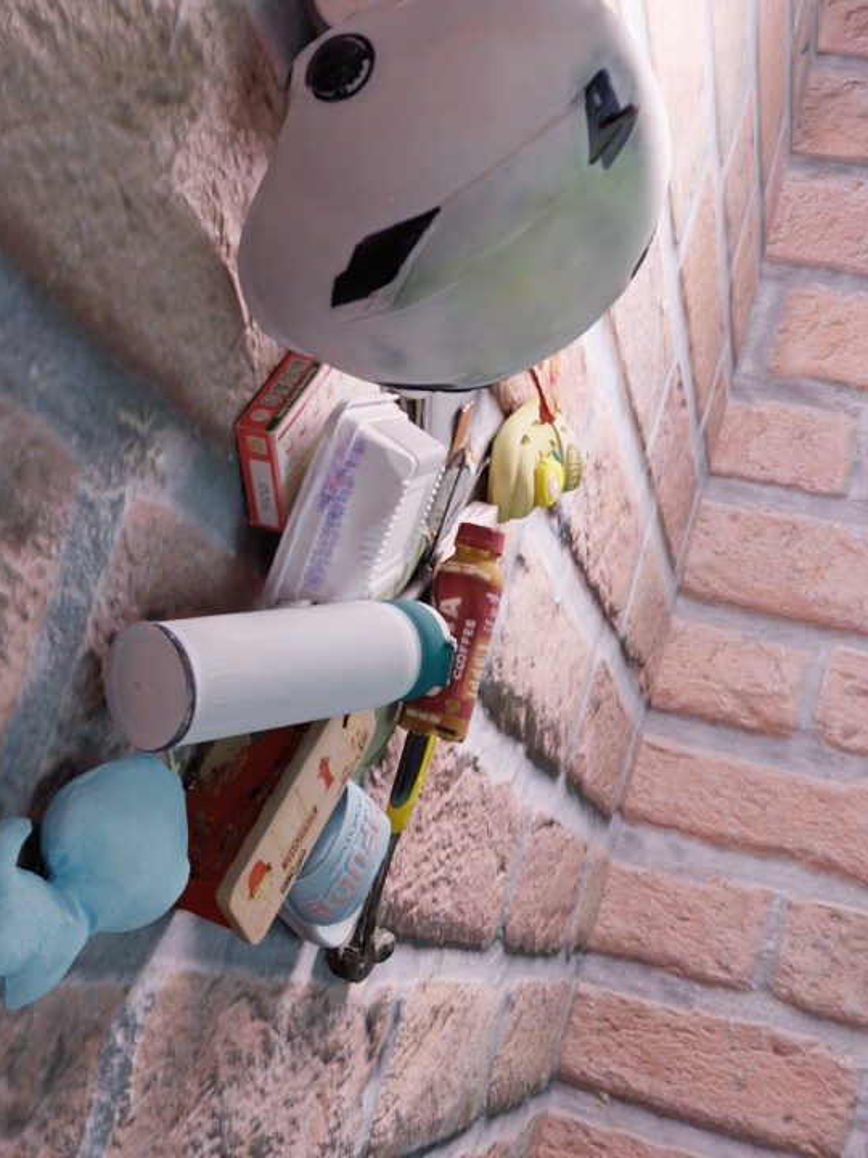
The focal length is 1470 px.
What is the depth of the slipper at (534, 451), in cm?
142.7
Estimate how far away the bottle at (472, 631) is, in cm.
119.2
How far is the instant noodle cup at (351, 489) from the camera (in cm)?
94.6
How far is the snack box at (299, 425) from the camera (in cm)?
91.7
